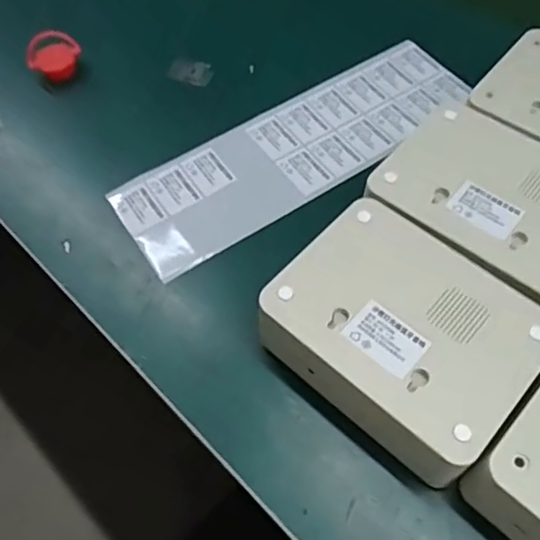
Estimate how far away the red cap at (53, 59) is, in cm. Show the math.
Edges: (28, 44), (77, 68)
True size ≈ 4.8 cm
Apparent size = √((77 − 28)² + (68 − 44)²) = 55 px
Focal length ≈ 560 px
Depth = focal length × true size / apparent size = 560 × 4.8 / 55 = 48.9 cm
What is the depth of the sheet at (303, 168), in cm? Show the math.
Edges: (134, 240), (442, 64)
True size ≈ 28.2 cm
Apparent size = √((442 − 134)² + (240 − 64)²) = 355 px
Depth = focal length × true size / apparent size = 560 × 28.2 / 355 = 44.5 cm
